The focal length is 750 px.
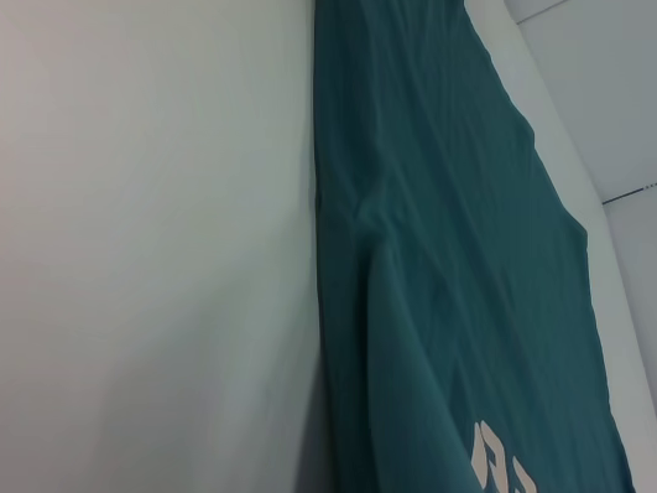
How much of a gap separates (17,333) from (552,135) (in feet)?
3.032

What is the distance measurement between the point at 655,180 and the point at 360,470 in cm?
111.1

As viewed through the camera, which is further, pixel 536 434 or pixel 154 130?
pixel 536 434

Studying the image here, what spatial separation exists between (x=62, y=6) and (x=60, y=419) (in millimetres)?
110

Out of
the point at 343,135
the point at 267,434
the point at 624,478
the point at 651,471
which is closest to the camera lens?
the point at 267,434

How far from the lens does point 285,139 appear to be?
0.294 m

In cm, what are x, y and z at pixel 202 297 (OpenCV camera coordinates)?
(-3.6, 1.5, 21.4)

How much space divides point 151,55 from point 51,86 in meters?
0.049

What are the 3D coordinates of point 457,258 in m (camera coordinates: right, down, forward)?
(0.075, 0.007, 0.437)

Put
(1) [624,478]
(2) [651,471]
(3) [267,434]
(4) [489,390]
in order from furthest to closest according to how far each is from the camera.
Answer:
(2) [651,471]
(1) [624,478]
(4) [489,390]
(3) [267,434]

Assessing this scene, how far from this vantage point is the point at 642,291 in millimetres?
1129

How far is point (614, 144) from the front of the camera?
1164mm

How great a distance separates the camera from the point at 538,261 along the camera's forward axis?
636 millimetres

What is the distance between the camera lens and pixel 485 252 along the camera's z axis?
492mm

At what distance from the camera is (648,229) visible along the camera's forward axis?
1.183m

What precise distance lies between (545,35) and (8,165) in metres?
0.981

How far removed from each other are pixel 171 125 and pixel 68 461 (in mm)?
109

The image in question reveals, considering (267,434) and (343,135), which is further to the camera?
(343,135)

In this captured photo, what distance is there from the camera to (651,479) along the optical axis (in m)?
0.805

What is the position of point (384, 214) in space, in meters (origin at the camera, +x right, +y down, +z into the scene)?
(0.023, -0.013, 0.312)

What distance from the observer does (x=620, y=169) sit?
1198 mm

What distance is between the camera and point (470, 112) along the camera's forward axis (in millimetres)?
595

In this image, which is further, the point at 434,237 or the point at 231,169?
the point at 434,237
